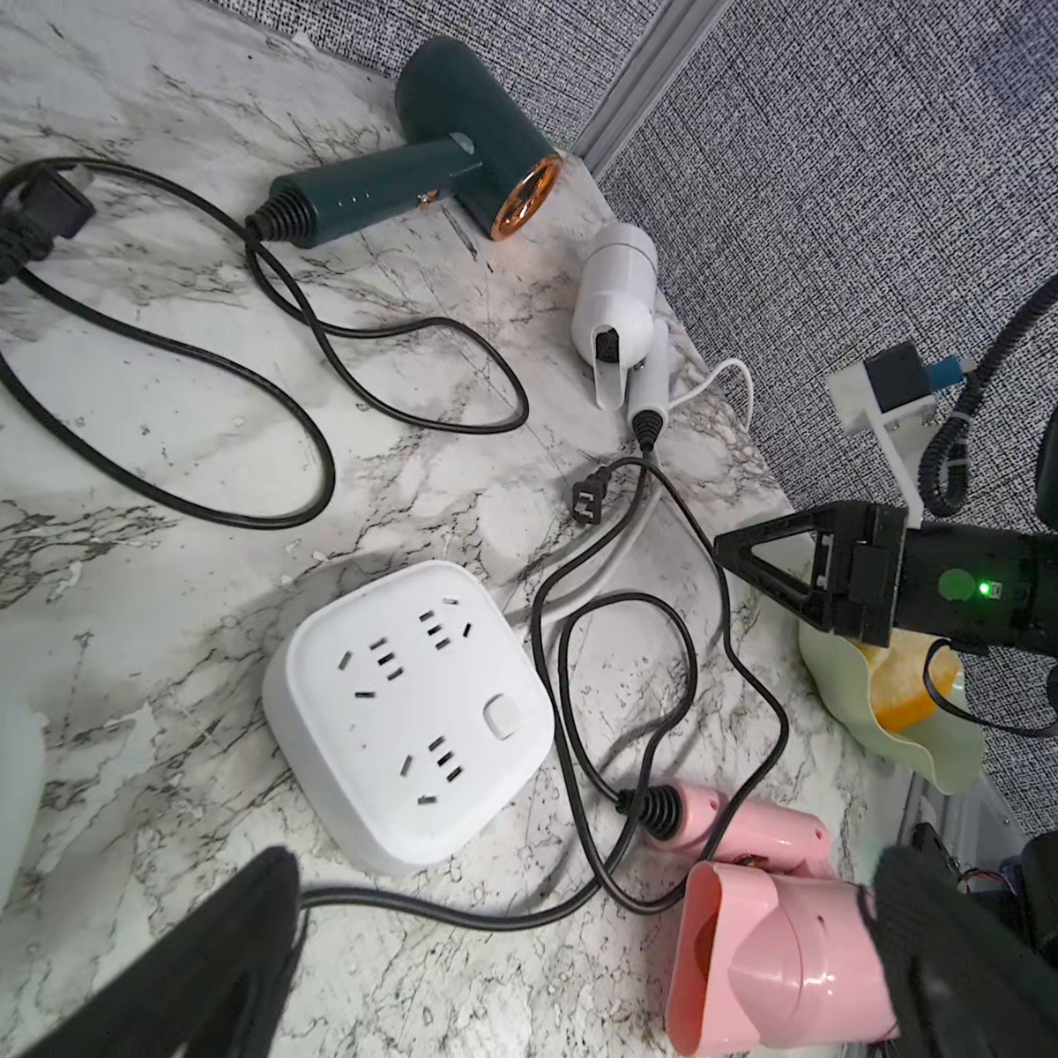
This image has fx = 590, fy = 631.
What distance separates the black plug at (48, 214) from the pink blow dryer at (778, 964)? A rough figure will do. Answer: About 40 centimeters.
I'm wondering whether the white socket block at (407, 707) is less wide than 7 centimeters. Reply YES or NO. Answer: NO.
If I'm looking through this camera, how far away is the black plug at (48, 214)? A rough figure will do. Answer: 22 centimeters from the camera.
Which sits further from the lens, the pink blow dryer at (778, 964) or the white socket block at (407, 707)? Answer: The pink blow dryer is further away.
